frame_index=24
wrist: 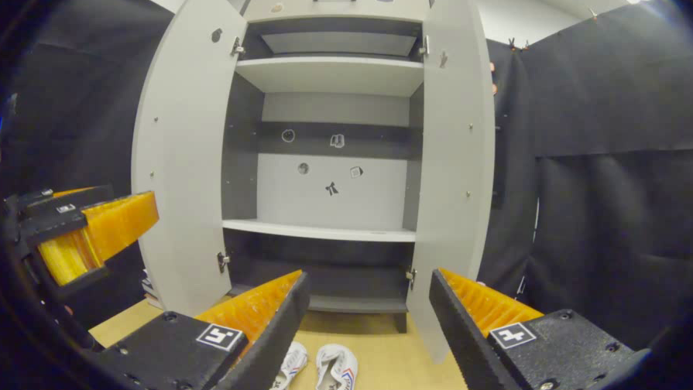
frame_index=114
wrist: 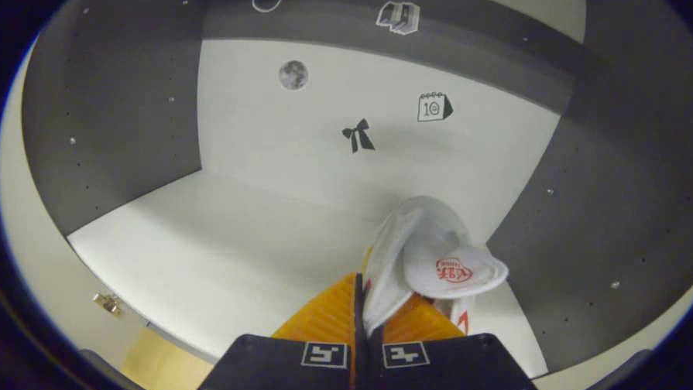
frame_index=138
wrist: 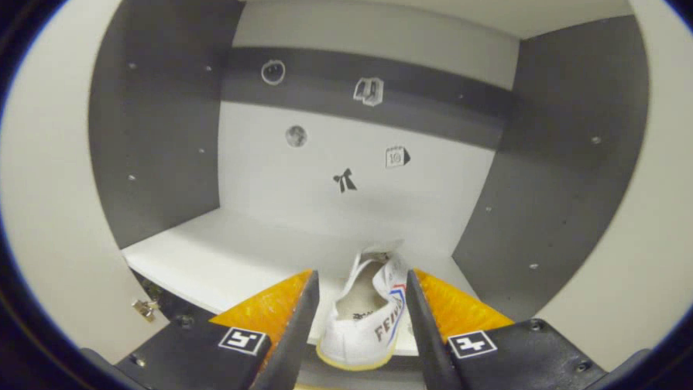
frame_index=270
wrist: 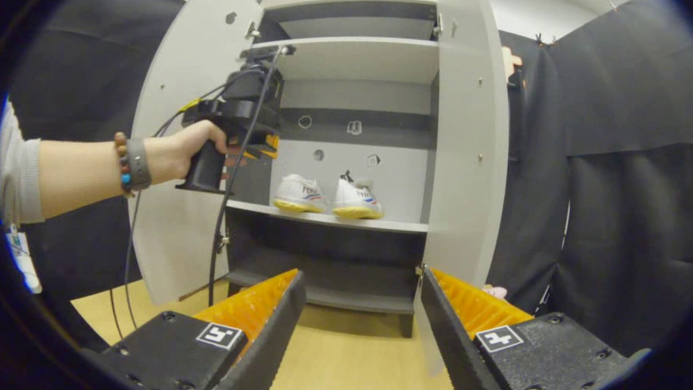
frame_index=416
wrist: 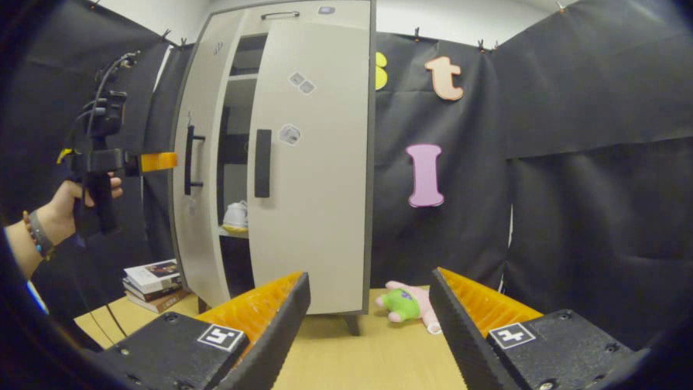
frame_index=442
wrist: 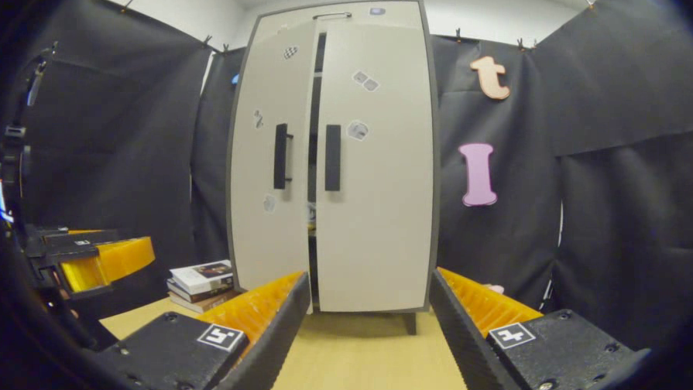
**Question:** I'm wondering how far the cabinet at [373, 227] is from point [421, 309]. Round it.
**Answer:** 28 centimeters

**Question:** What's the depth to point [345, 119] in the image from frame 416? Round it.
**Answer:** 54 centimeters

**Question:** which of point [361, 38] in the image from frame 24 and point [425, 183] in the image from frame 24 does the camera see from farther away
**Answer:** point [361, 38] in the image from frame 24

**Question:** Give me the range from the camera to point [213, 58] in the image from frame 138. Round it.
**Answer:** 31 centimeters

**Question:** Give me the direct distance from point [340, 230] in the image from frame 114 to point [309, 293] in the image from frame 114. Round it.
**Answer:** 13 centimeters

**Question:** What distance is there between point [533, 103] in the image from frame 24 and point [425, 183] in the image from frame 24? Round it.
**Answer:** 109 centimeters

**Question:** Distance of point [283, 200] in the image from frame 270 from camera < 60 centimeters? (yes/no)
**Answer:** yes

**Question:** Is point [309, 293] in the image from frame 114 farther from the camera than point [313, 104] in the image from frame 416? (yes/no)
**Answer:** no

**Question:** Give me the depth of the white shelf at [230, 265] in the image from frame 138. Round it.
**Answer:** 31 centimeters

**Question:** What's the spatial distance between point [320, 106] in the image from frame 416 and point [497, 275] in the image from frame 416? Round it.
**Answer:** 130 centimeters

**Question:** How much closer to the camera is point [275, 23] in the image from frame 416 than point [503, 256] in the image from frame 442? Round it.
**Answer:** 53 centimeters

